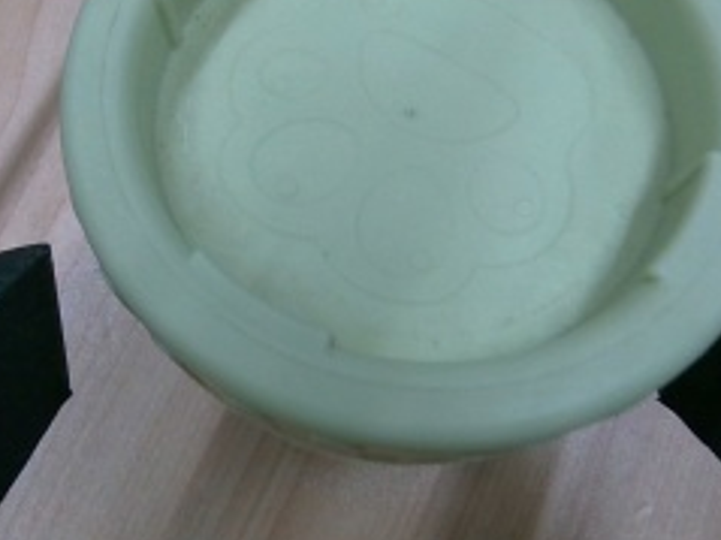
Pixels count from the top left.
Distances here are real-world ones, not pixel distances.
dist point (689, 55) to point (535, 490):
84 mm
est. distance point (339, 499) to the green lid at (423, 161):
75 mm
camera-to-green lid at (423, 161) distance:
79 mm
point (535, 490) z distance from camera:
129 mm
